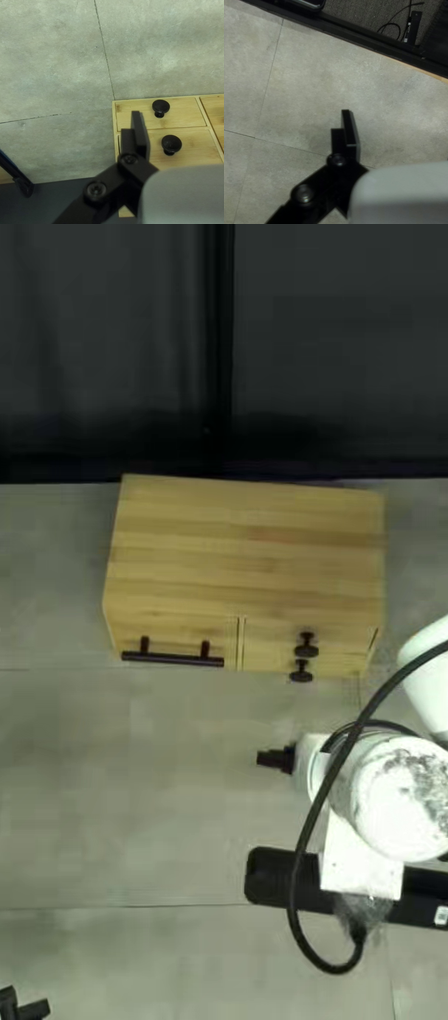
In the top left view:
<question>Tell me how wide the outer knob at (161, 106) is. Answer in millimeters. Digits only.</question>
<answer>29</answer>
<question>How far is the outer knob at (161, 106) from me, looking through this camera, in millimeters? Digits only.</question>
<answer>385</answer>
